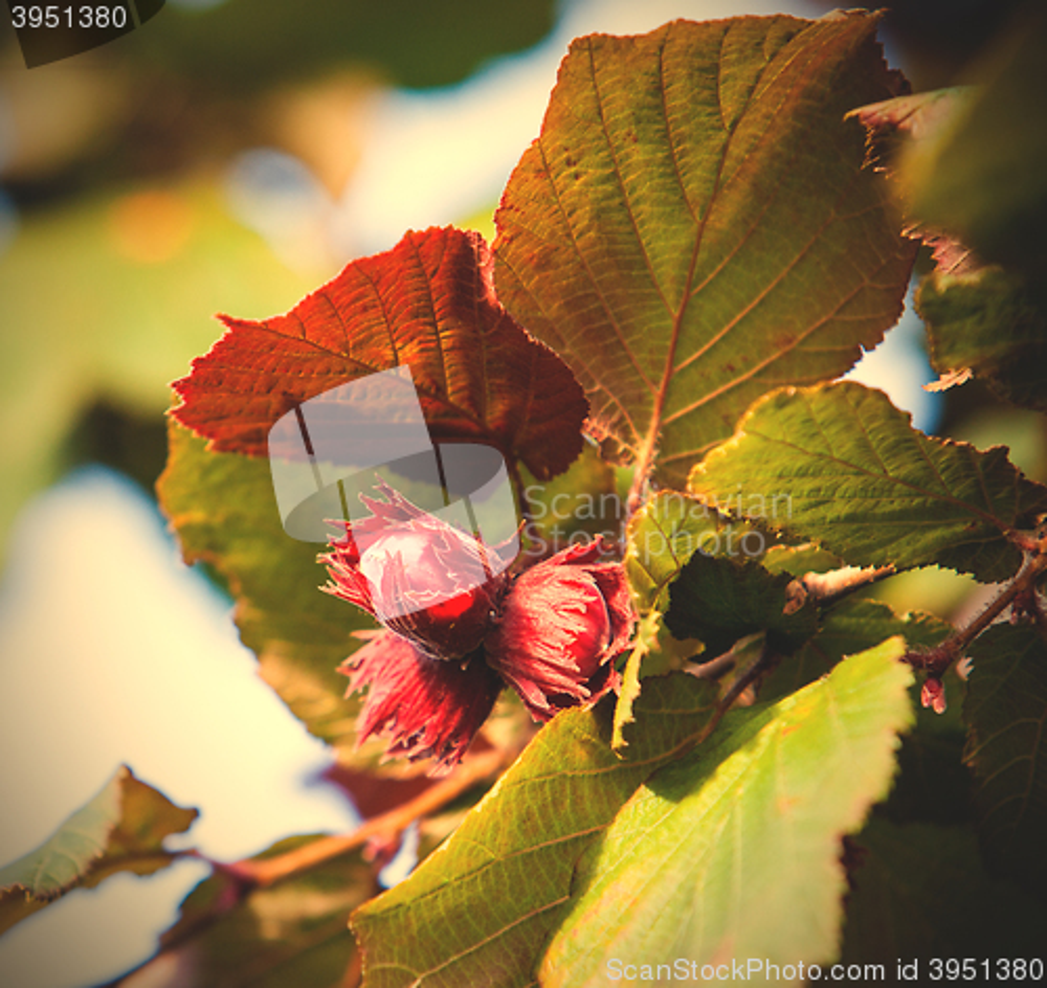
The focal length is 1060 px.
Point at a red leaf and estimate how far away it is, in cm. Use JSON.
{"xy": [390, 333], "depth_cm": 19.3}
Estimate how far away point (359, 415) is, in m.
0.207
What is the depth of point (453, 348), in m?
0.199
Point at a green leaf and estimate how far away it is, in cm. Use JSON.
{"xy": [704, 222], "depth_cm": 19.2}
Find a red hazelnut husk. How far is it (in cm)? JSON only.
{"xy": [417, 576], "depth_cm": 17.9}
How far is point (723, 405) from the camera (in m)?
0.216
